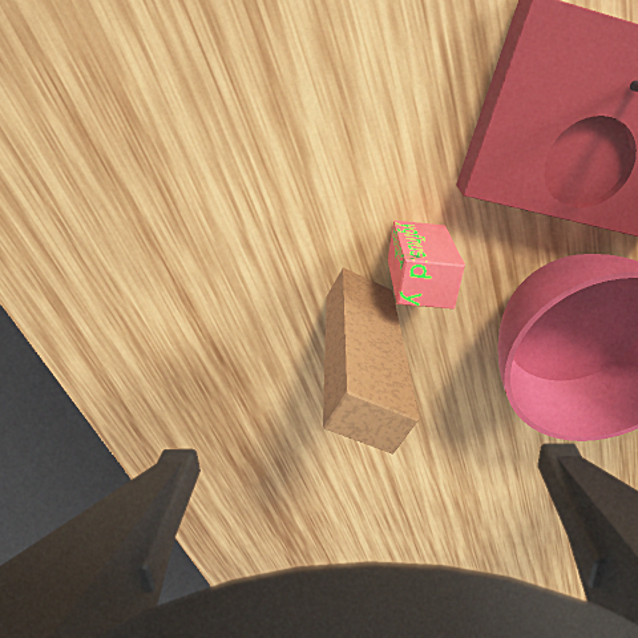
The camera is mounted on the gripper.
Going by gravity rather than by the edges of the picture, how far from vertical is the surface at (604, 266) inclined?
6°.
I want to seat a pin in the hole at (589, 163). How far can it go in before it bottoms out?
0.6 cm.
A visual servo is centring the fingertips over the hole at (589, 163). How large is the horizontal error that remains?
11.6 cm.
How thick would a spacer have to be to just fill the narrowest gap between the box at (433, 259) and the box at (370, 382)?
1.5 cm.
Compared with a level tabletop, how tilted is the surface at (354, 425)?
0°.
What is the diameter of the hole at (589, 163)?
4.3 cm.
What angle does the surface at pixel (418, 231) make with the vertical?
0°.
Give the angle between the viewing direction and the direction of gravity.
30°.
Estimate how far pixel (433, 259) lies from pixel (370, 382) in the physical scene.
6.6 cm.
